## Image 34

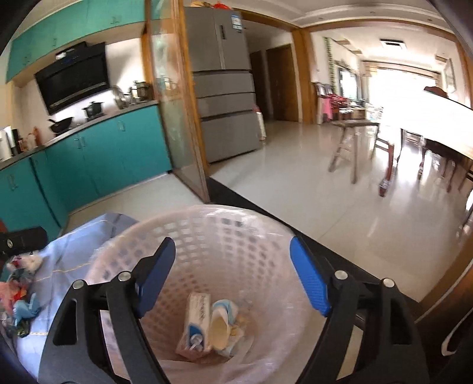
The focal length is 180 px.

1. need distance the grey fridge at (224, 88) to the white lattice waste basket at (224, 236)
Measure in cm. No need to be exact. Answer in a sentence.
The actual distance between the grey fridge at (224, 88) and the white lattice waste basket at (224, 236) is close to 179 cm.
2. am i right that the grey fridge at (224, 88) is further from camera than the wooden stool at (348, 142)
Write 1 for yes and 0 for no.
1
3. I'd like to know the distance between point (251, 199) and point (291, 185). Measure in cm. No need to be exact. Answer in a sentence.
In the real scene, point (251, 199) and point (291, 185) are separated by 36 cm, point to point.
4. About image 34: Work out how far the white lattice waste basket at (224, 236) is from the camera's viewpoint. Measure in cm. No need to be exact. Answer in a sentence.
The distance from the camera to the white lattice waste basket at (224, 236) is 31 cm.
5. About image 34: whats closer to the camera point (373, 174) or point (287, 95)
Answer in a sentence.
When point (373, 174) and point (287, 95) are compared by distance to the camera, the closer is point (373, 174).
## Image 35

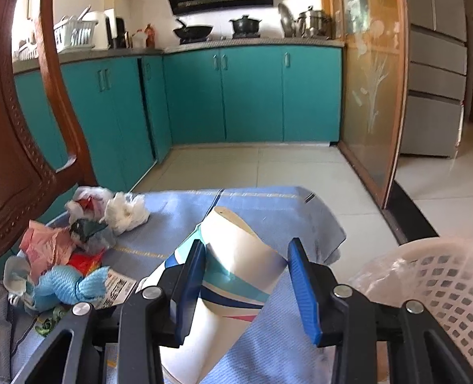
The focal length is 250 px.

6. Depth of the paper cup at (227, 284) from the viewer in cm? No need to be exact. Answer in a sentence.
Relative to the camera, the paper cup at (227, 284) sits at a depth of 11 cm.
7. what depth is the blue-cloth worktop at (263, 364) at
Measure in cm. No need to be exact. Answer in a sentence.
The estimated depth of the blue-cloth worktop at (263, 364) from the camera is 17 cm.
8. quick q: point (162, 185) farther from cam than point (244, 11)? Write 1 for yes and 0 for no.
0
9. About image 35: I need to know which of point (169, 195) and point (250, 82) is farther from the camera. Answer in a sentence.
Seen from the camera, of point (169, 195) and point (250, 82) the further one is point (250, 82).
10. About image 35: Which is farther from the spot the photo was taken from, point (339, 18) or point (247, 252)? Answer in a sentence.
Between point (339, 18) and point (247, 252), the object deeper in the scene is point (339, 18).
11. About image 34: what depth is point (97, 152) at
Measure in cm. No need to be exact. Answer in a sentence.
The camera sees point (97, 152) at a depth of 133 cm.
